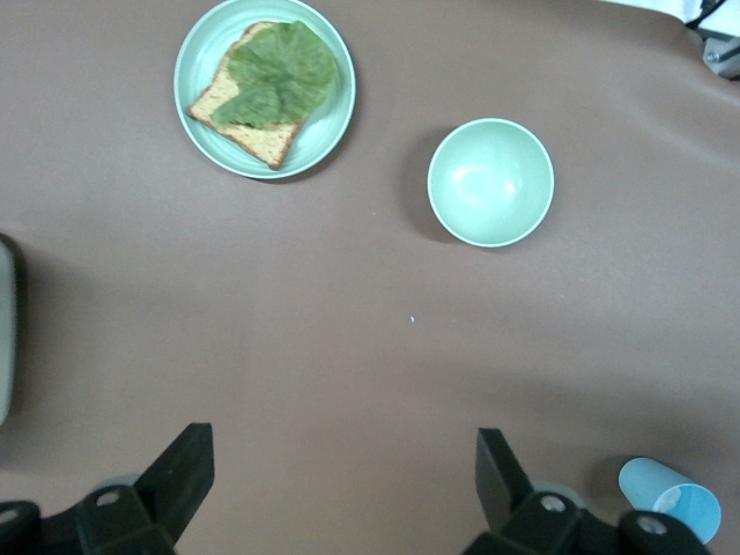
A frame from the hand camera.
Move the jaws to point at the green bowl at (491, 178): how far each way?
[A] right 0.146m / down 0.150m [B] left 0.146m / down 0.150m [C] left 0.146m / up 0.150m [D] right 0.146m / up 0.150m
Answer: [D] right 0.146m / up 0.150m
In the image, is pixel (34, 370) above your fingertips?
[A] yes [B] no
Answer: [A] yes
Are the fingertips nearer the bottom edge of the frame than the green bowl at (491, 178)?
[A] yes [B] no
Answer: [A] yes
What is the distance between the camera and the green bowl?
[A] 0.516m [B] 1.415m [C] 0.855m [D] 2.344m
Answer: [A] 0.516m
